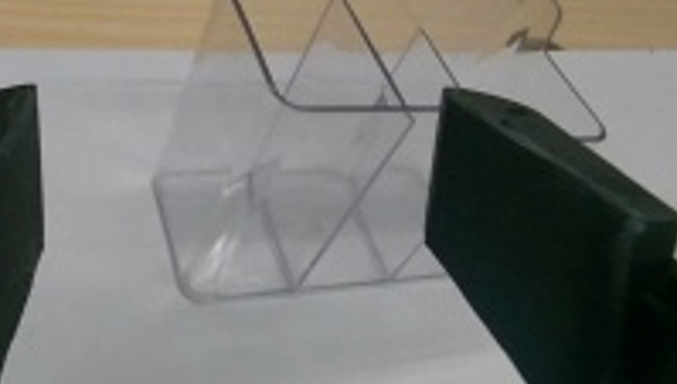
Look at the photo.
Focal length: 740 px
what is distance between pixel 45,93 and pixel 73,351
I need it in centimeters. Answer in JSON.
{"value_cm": 11.7}

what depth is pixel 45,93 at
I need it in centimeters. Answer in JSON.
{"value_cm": 29.2}

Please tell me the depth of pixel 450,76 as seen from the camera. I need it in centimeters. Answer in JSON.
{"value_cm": 29.3}

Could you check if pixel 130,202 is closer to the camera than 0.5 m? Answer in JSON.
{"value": true}

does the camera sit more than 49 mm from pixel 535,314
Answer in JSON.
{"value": true}

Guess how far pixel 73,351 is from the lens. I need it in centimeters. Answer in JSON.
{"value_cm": 23.1}

